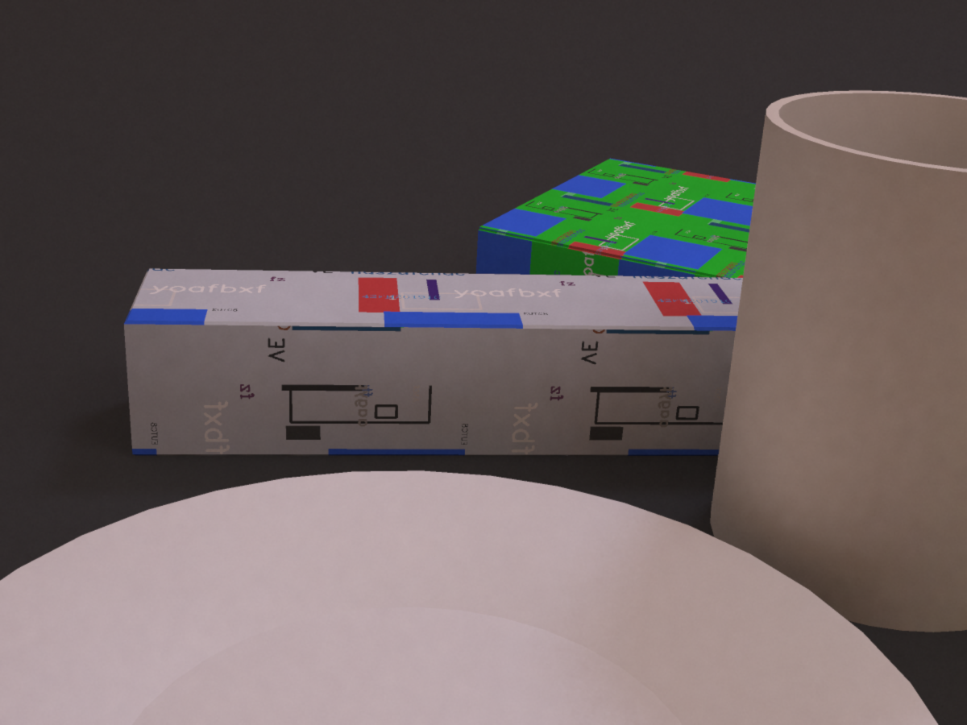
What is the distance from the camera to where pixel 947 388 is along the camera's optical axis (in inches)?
11.11

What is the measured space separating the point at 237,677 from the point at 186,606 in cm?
2.3

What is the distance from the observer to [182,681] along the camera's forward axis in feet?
0.885

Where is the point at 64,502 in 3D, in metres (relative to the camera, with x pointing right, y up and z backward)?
(-0.112, -0.037, -0.343)

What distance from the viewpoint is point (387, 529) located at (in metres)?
0.316

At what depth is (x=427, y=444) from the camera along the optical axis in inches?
14.78

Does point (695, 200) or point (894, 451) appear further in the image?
point (695, 200)

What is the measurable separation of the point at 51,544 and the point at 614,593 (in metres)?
0.142

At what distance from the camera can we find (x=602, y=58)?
1.011 meters

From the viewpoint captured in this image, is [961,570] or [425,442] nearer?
[961,570]

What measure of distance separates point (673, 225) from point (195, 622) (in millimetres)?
281

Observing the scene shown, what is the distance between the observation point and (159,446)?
368 mm

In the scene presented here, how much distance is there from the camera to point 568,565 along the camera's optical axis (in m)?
0.306

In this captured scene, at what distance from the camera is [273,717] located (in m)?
0.261

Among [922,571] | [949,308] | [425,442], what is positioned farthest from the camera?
[425,442]

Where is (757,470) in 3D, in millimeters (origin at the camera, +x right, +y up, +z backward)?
(68, -27, -317)

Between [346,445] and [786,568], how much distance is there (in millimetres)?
131

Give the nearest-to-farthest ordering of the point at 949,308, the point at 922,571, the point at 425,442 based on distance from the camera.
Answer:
the point at 949,308, the point at 922,571, the point at 425,442

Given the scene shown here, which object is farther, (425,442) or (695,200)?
(695,200)

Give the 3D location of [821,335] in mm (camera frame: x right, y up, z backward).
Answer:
(77, 6, -291)

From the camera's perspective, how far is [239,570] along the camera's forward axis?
298 mm

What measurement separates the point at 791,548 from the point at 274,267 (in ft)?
0.909

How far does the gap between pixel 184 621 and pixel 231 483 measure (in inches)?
3.05
